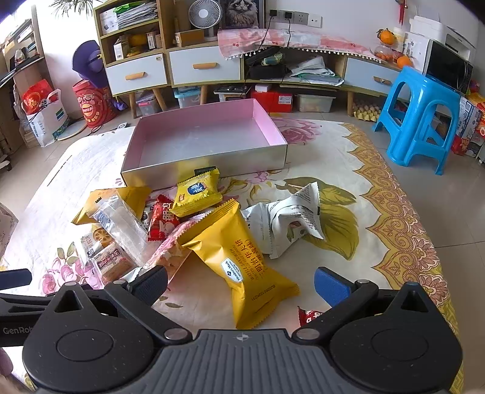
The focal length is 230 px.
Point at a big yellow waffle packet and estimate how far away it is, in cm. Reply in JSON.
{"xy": [239, 260], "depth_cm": 19.3}
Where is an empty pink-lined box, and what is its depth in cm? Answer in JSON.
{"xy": [206, 136], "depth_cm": 41.2}
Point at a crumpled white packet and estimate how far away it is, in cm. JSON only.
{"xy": [290, 221], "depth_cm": 24.2}
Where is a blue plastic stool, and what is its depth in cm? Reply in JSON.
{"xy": [421, 118], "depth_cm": 69.3}
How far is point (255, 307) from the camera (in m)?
0.192
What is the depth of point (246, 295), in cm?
18.6
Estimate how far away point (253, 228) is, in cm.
24.8
